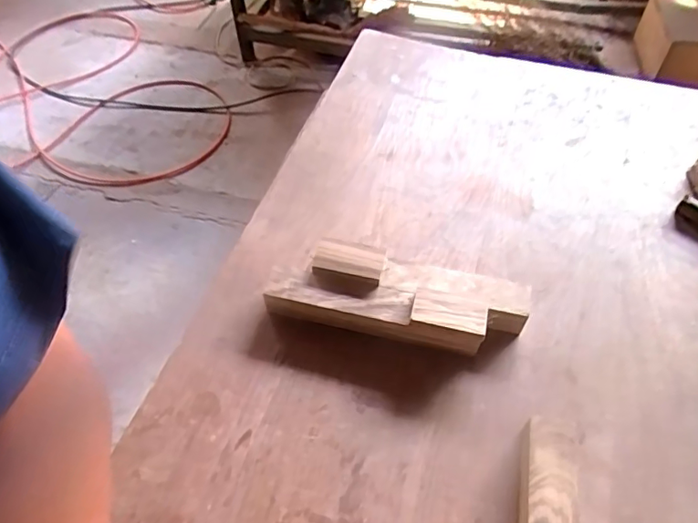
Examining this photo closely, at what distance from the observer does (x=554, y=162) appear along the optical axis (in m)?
0.796

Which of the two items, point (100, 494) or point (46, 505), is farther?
point (100, 494)

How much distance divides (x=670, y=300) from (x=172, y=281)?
55.73 inches

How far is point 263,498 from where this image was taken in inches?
20.30

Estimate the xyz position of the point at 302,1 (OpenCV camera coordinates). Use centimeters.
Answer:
(-18.4, -102.7, 208.5)

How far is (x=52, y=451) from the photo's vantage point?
250 millimetres

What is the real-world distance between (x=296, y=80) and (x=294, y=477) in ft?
5.936

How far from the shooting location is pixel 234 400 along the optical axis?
577mm

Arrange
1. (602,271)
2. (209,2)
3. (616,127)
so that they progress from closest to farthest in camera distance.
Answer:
(602,271), (616,127), (209,2)

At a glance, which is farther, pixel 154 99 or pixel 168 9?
pixel 168 9

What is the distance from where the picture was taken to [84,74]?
7.355 feet

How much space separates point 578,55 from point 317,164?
5.366ft

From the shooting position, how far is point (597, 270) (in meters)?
0.672

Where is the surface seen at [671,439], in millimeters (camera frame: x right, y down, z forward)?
(335, 186, 547)

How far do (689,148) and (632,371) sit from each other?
0.399m

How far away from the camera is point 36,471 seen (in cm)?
24.0

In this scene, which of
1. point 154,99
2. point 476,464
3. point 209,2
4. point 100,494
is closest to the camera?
point 100,494

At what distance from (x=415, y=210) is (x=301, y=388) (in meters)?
0.298

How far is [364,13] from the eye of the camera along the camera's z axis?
2341 millimetres

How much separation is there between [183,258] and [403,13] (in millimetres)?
1629

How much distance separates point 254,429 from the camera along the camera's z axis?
56.1 cm

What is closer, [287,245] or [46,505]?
[46,505]

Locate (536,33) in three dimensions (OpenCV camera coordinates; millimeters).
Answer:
(713, -866, 1998)
